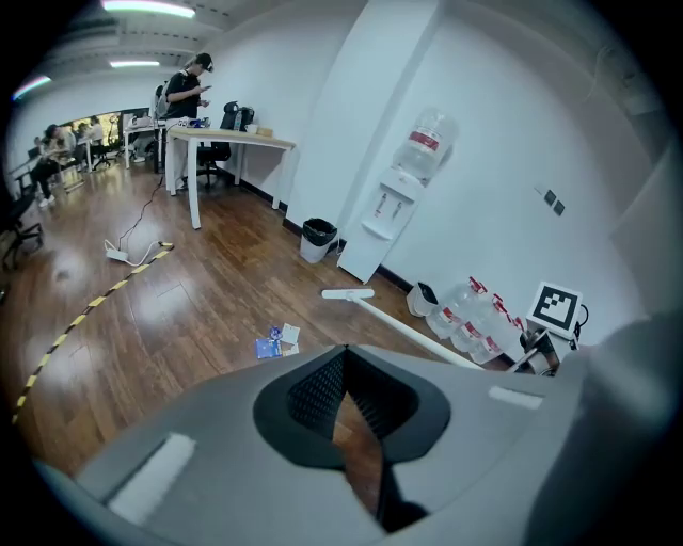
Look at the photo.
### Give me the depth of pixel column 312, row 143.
105.5cm

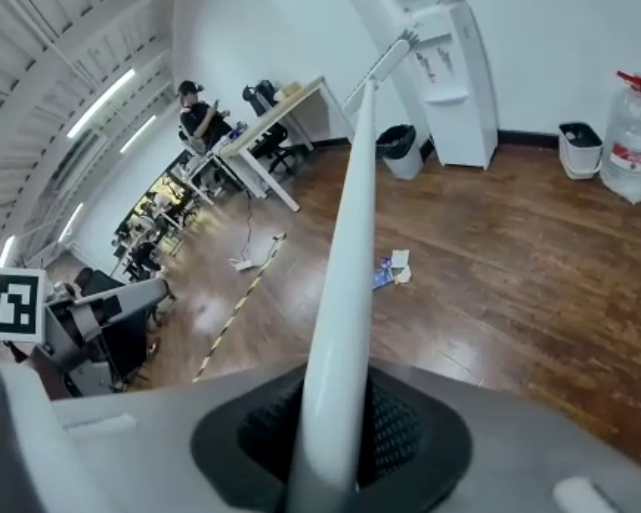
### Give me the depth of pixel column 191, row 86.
186.3cm

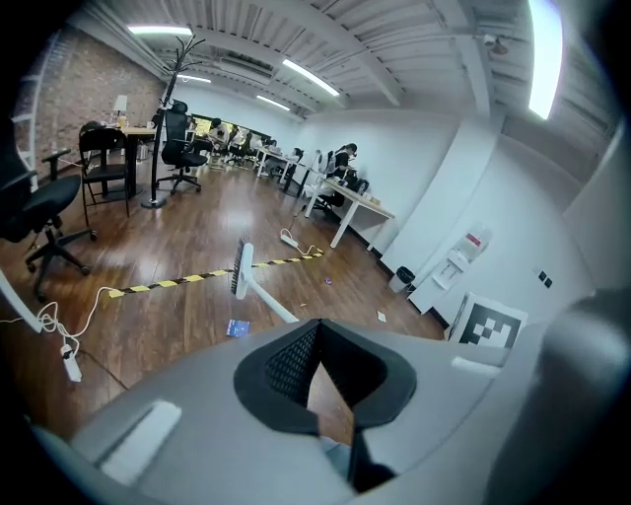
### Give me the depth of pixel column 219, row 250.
110.5cm

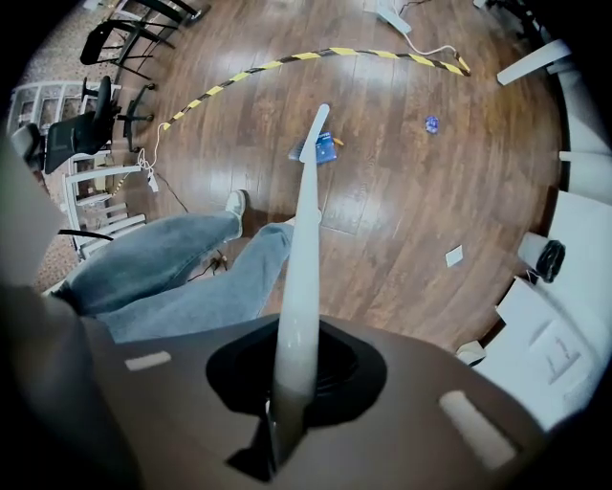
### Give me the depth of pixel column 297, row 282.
9.5cm

